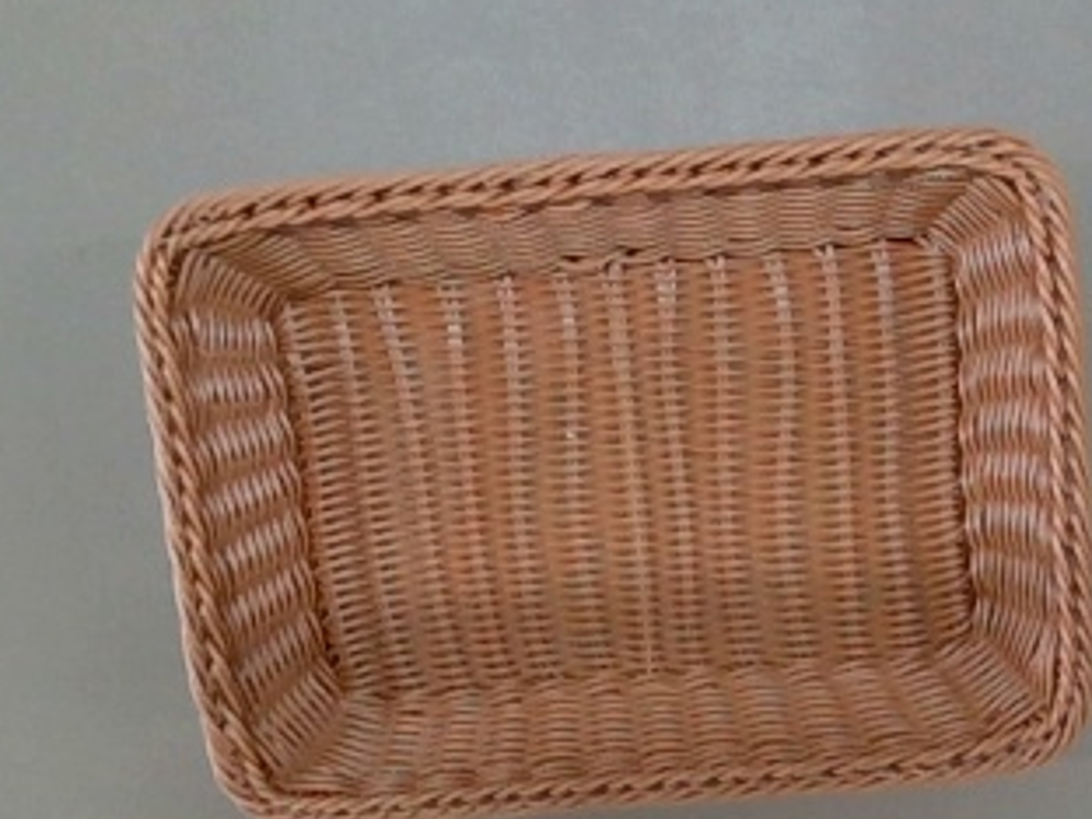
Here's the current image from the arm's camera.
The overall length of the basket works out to 33.9cm.
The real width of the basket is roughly 23.8cm.
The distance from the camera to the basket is 55.7cm.
